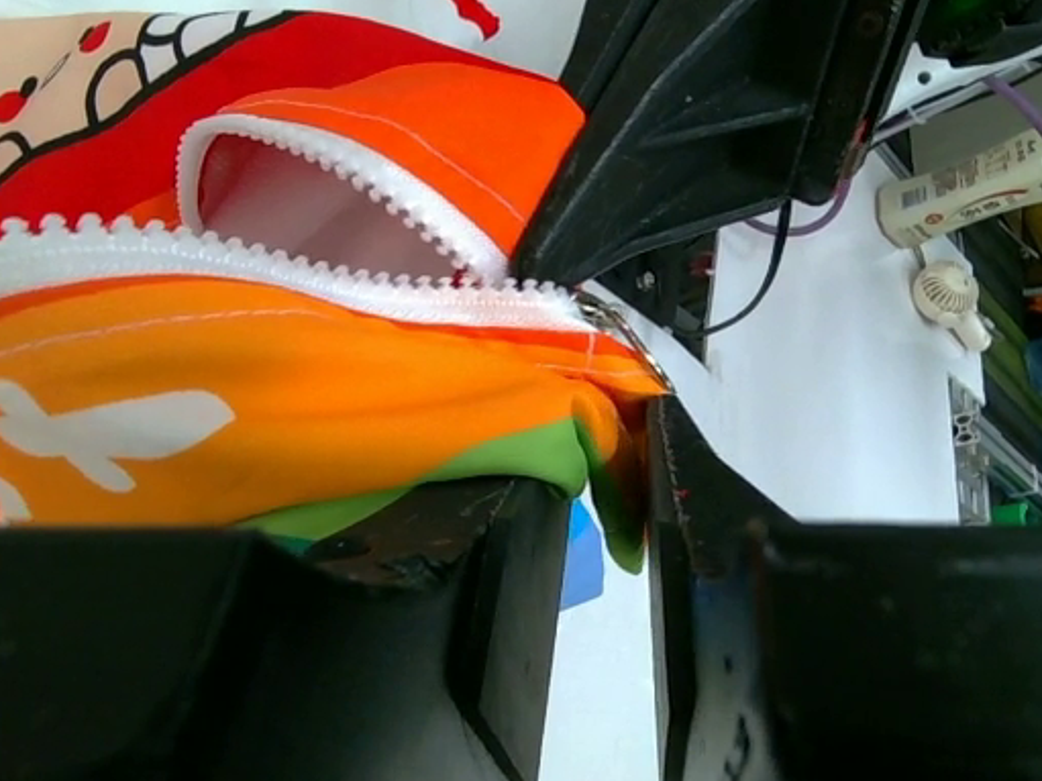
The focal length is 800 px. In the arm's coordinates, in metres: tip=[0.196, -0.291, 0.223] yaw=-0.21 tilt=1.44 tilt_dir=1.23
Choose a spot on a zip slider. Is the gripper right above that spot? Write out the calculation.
Zip slider: at (590, 308)
Where the gripper would land: (605, 406)
Error right in the picture ~ -0.011 m
Error up in the picture ~ 0.013 m
Picture right, in the arm's axes = (cos(yaw), sin(yaw)) = (cos(-0.21), sin(-0.21)) = (0.978, -0.208)
Picture up, in the arm's axes = (-sin(yaw), cos(yaw)) = (0.208, 0.978)
Move = error right * picture right + error up * picture up = -0.011 * (0.978, -0.208) + 0.013 * (0.208, 0.978) = (-0.008, 0.015) m
Goal = tip + move = (0.196, -0.291) + (-0.008, 0.015) = (0.188, -0.276) m
Length of the move = sqrt((-0.008)**2 + 0.015**2) = 0.017 m
Lined up (within 0.02 m)? 0.017 < 0.02, so yes
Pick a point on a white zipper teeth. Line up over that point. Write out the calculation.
White zipper teeth: at (390, 186)
Where the gripper would land: (605, 406)
Error right in the picture ~ -0.048 m
Error up in the picture ~ 0.024 m
Picture right, in the arm's axes = (cos(yaw), sin(yaw)) = (cos(-0.21), sin(-0.21)) = (0.978, -0.208)
Picture up, in the arm's axes = (-sin(yaw), cos(yaw)) = (0.208, 0.978)
Move = error right * picture right + error up * picture up = -0.048 * (0.978, -0.208) + 0.024 * (0.208, 0.978) = (-0.042, 0.033) m
Goal = tip + move = (0.196, -0.291) + (-0.042, 0.033) = (0.154, -0.258) m
Length of the move = sqrt((-0.042)**2 + 0.033**2) = 0.053 m
Lined up to begin with (within 0.02 m)? 0.053 >= 0.02, so no
